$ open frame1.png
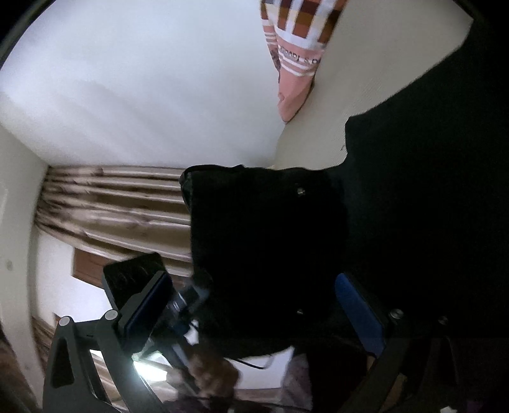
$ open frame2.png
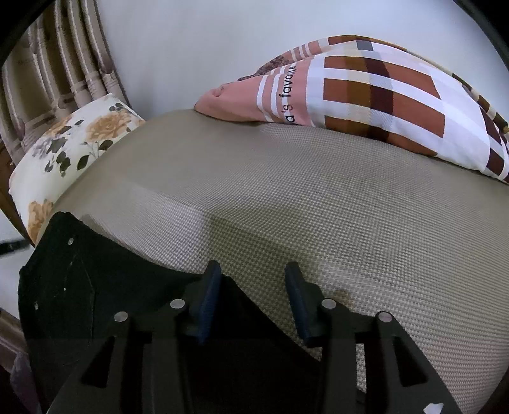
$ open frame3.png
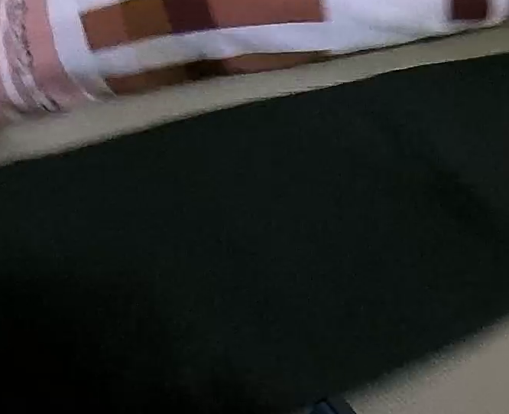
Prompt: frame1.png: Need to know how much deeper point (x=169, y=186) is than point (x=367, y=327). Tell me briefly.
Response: Around 107.7 cm, I think.

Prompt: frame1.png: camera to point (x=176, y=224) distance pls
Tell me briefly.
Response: 117.0 cm or so.

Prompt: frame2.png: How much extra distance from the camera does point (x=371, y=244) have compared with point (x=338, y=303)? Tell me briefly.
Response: It's 4.5 cm deeper.

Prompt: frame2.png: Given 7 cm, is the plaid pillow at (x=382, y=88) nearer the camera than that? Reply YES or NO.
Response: NO

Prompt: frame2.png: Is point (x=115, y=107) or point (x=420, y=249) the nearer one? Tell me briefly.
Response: Point (x=420, y=249) is closer to the camera.

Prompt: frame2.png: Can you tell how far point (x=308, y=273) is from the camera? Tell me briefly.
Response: 11.7 cm, roughly.

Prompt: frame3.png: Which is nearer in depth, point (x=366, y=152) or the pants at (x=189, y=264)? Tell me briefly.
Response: That would be the pants at (x=189, y=264).

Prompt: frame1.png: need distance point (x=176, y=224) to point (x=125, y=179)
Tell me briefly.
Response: It's about 52.3 cm.

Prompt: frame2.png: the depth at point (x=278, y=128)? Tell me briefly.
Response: 24.9 cm.

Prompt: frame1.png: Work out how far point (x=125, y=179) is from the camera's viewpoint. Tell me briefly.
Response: I'd estimate 112.8 cm.

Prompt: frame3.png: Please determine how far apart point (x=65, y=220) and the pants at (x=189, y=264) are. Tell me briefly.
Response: roughly 9.1 cm

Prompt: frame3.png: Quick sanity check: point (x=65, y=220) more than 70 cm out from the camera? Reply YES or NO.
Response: NO

